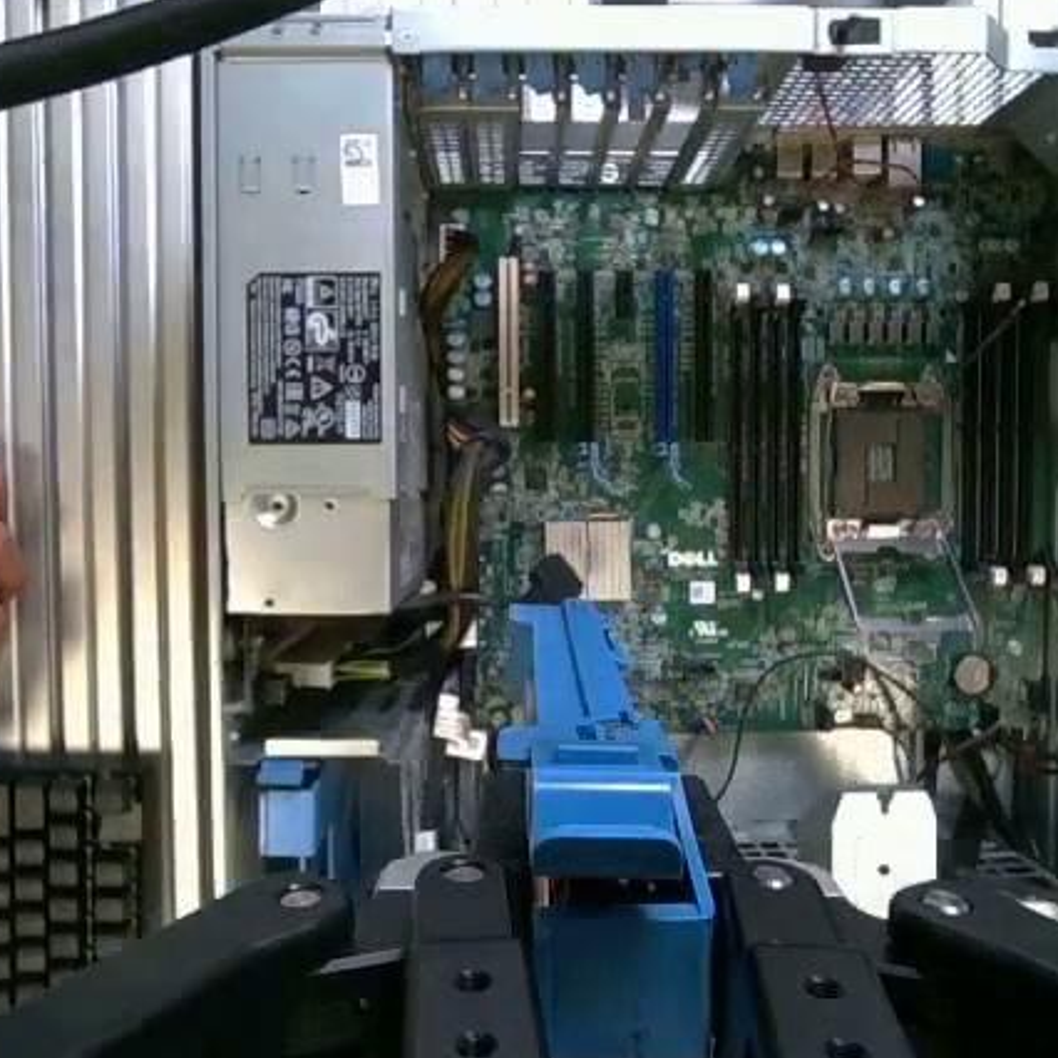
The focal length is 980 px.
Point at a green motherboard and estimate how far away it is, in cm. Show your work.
Pixel: (753, 386)
Edges: (739, 176), (761, 672)
Apparent size = √((761 - 739)² + (672 - 176)²) = 496 px
Actual size ≈ 26.4 cm
Depth = focal length · actual size / apparent size = 980 · 26.4 / 496 = 52.2 cm
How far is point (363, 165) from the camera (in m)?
0.36
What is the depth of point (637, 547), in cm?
52.1
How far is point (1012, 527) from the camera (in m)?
0.52
